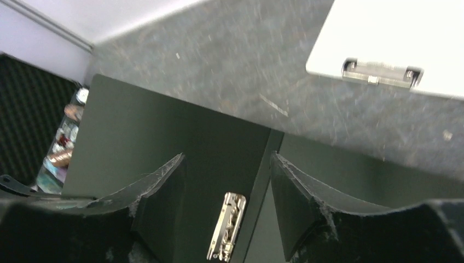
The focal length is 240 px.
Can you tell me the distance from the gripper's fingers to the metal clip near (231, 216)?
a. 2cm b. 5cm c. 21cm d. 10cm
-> c.
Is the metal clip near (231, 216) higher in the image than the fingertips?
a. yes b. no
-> b.
